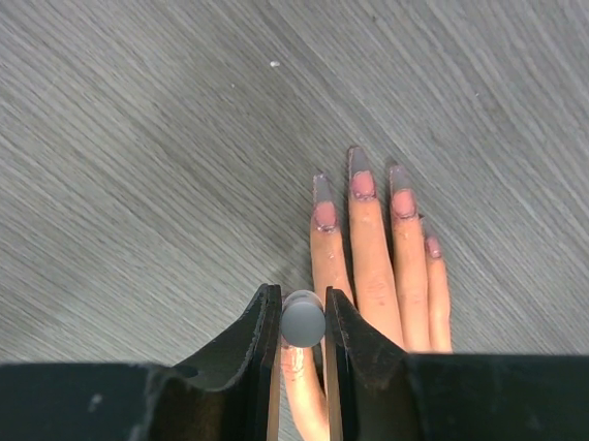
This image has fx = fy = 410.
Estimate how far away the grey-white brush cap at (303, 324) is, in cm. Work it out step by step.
Actual size ≈ 2.1 cm
Endpoints: (303, 290), (303, 347)
Size in pixels = 347 − 290 = 57 px
Depth = focal length × actual size / size in pixels = 410 × 2.1 / 57 = 15.1 cm
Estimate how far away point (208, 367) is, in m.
0.077
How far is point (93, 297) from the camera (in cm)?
18.6
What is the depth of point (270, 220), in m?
0.184
